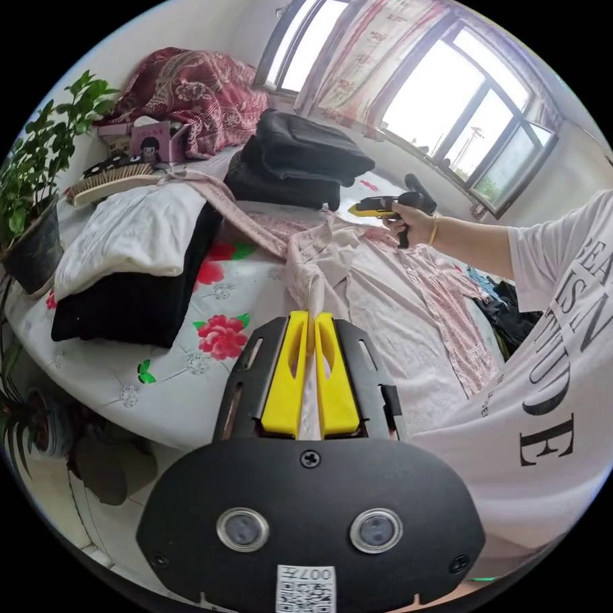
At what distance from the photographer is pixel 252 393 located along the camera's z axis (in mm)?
69

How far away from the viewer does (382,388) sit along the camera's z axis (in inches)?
2.85

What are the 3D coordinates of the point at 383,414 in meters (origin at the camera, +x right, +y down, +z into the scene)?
(0.029, 0.040, 0.061)

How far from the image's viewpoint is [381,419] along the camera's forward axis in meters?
0.059

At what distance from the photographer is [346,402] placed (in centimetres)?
6.7

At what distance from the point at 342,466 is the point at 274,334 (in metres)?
0.070

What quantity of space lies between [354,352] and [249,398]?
52mm

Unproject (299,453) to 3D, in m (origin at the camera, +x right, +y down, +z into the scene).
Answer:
(-0.002, 0.043, 0.046)

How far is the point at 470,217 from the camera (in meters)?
1.374

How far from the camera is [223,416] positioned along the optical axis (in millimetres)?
62

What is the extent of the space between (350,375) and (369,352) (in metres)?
0.018

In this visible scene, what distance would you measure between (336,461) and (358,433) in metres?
0.020

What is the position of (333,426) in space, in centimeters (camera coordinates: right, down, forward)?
(0.9, 4.3, 5.9)

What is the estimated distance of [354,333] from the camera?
0.100 m

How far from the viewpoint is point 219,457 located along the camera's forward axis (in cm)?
4.3

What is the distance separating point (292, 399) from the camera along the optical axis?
0.226ft

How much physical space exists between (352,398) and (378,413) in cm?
1.2
